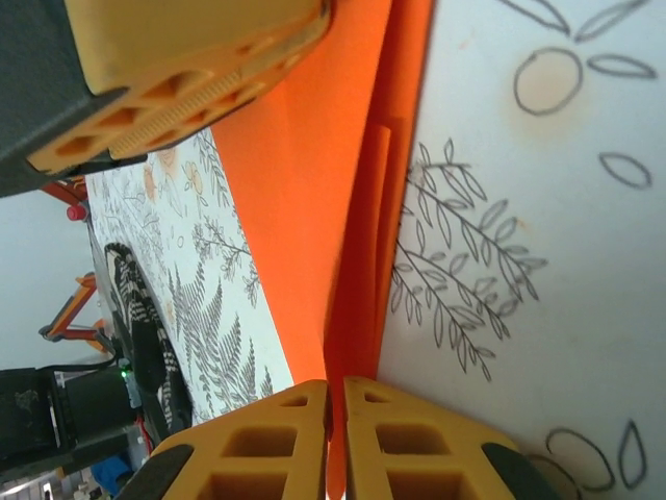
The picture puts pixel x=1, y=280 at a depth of 587 millimetres.
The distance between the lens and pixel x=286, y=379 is 134 millimetres.
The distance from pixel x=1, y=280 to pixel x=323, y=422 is 703 millimetres.
